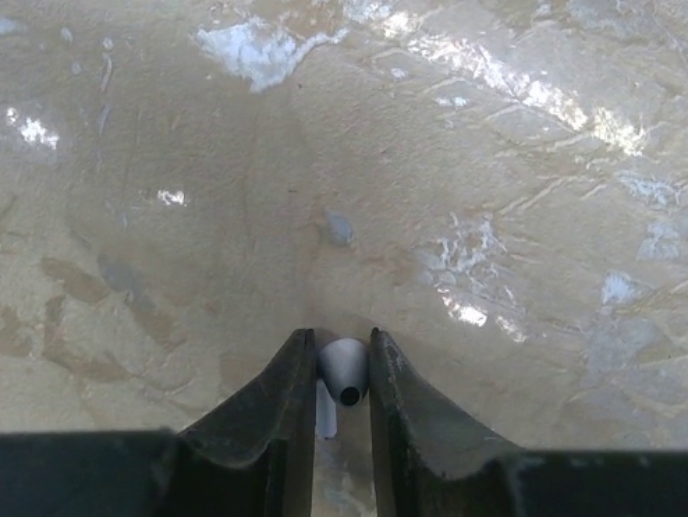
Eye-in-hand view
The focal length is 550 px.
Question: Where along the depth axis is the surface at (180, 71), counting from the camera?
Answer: About 13.5 cm.

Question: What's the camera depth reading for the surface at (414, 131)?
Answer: About 13.6 cm.

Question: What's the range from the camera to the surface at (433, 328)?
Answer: About 14.9 cm.

